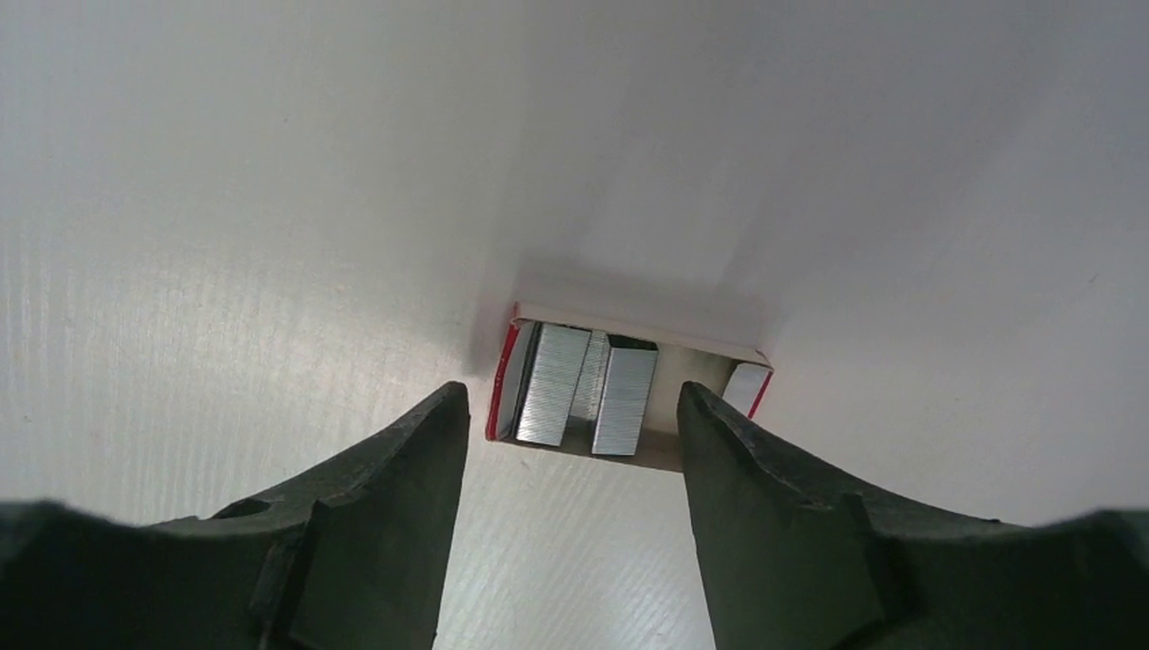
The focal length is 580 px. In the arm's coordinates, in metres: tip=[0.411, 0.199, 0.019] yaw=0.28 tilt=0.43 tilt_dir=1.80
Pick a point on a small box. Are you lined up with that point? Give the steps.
Small box: pixel (592, 371)
Going straight down, the gripper lands at: (572, 384)
Offset right in the picture ≈ 0.006 m
Offset up in the picture ≈ 0.000 m
Picture right, in the arm's axes = (cos(yaw), sin(yaw)) = (cos(0.28), sin(0.28)) = (0.961, 0.276)
Picture up, in the arm's axes = (-sin(yaw), cos(yaw)) = (-0.276, 0.961)
Move = offset right × picture right + offset up × picture up = 0.006 × (0.961, 0.276) + 0.000 × (-0.276, 0.961) = (0.006, 0.002) m
Target = tip + move = (0.411, 0.199) + (0.006, 0.002) = (0.417, 0.201) m
Distance to move = √(0.006² + 0.002²) = 0.006 m
Lined up (within 0.02 m)? 0.006 < 0.02, so yes
